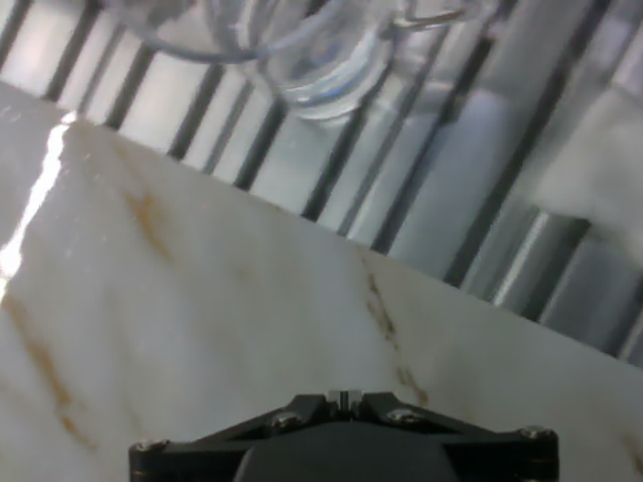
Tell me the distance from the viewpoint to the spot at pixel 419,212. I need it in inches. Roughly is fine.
Approx. 12in

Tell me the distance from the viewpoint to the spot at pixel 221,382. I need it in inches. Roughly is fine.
Approx. 12in

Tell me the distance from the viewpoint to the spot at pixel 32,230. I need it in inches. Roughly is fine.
Approx. 13in

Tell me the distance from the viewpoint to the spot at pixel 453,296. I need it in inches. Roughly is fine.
Approx. 11in

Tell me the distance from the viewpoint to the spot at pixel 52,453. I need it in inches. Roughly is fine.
Approx. 13in

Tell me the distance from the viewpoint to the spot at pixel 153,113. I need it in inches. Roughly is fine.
Approx. 13in

